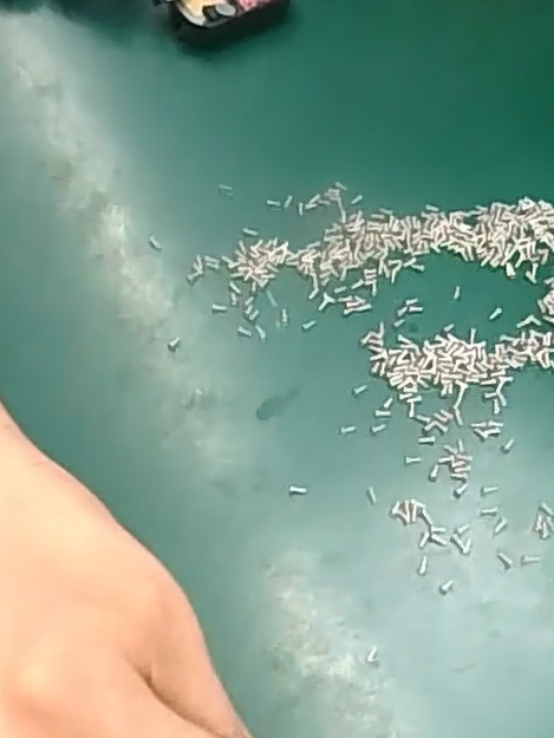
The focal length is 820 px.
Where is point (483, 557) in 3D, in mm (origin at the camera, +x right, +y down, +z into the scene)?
(54, 49, 209)

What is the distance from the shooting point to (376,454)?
0.22 metres

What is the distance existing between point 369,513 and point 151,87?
193 millimetres

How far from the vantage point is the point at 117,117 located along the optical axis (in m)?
0.34

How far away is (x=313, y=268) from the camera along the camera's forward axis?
25.2 cm

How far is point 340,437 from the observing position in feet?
0.74

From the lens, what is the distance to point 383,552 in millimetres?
212

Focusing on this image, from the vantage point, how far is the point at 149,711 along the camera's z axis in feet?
0.43

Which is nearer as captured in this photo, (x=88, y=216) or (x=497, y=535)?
(x=497, y=535)

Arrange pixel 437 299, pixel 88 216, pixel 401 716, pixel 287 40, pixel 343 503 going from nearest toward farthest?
pixel 401 716 → pixel 343 503 → pixel 437 299 → pixel 287 40 → pixel 88 216

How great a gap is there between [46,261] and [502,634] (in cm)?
28.9

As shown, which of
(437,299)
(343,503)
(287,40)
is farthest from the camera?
(287,40)

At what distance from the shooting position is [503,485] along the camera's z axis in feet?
0.71

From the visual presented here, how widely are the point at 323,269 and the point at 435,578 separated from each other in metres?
0.10

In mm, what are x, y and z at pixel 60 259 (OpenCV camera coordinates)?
(-104, -53, 399)

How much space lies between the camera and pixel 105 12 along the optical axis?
30.5cm

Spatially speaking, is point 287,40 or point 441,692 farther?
point 287,40

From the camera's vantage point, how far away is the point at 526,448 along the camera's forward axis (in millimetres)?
223

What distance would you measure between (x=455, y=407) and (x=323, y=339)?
0.144ft

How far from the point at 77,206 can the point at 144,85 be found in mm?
82

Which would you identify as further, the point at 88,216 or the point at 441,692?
the point at 88,216

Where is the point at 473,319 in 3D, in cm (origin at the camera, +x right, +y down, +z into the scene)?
(5.9, -1.5, 24.0)

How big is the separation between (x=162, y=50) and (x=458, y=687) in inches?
9.43
